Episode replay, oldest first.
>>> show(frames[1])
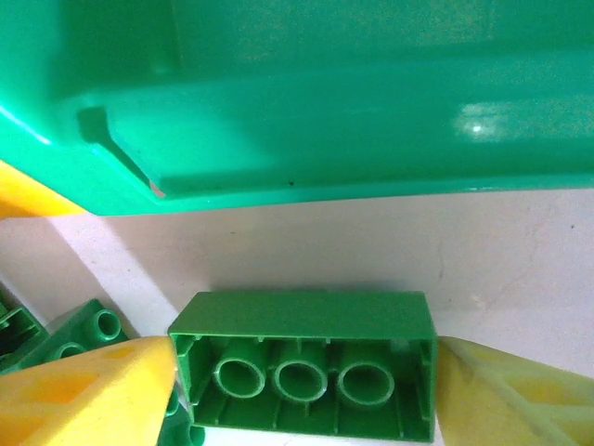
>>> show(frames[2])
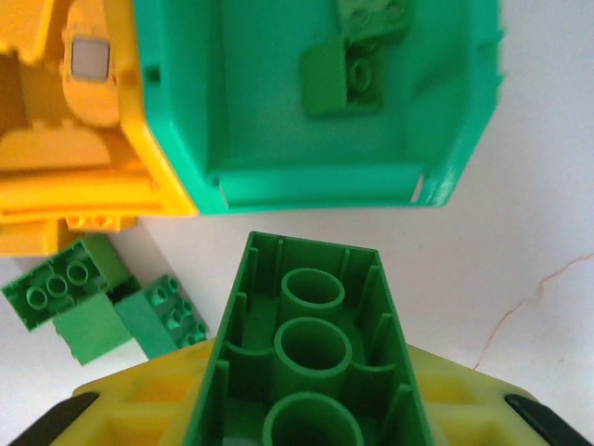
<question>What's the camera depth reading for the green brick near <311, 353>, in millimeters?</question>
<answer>85</answer>
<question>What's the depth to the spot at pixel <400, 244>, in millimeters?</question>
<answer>208</answer>
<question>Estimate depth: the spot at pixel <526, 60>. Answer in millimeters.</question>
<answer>186</answer>
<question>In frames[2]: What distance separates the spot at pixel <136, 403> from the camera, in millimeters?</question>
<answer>60</answer>
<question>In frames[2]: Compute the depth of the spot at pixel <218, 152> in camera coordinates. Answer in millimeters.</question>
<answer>180</answer>
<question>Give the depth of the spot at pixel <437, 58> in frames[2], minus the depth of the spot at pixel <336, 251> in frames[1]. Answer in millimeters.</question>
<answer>44</answer>
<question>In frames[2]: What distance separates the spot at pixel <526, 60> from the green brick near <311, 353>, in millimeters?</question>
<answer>191</answer>
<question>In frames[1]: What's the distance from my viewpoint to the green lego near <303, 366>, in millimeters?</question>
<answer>99</answer>
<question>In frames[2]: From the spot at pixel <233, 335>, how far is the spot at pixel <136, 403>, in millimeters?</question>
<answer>25</answer>
